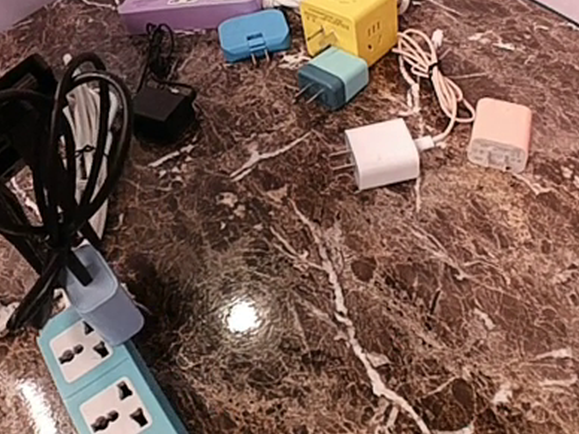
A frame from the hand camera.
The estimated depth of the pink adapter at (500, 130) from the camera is 33 centimetres.
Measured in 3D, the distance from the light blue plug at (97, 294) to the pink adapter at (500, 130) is 27 centimetres.
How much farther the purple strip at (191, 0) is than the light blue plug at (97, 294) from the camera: 24 centimetres.
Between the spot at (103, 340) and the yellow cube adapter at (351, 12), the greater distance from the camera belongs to the yellow cube adapter at (351, 12).
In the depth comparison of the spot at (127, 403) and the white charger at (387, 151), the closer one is the spot at (127, 403).
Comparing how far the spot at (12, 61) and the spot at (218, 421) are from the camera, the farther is the spot at (12, 61).
